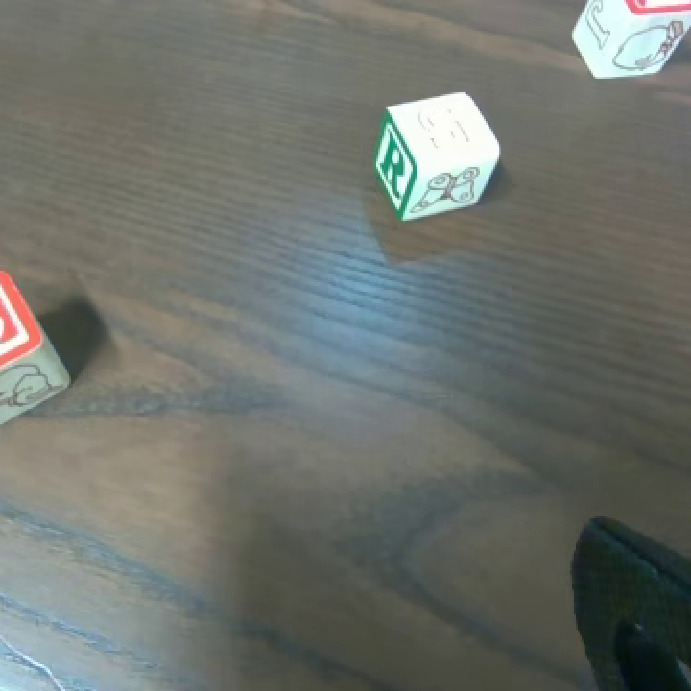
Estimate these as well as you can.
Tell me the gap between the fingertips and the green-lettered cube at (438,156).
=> Approximately 158 millimetres
